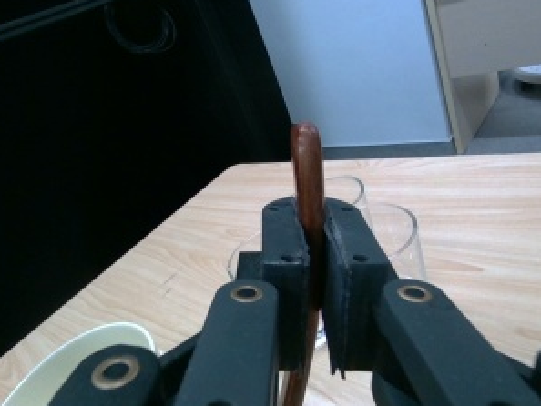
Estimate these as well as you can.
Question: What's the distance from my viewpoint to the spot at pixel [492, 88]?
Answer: 1.782 m.

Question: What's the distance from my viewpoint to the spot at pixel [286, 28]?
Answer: 1.691 m.

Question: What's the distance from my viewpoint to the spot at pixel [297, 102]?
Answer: 1.895 m.

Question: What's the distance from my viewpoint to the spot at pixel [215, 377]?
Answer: 0.052 m.

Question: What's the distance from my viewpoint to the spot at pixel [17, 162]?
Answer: 1.245 m.

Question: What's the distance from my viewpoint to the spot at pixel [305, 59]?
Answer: 1.733 m.

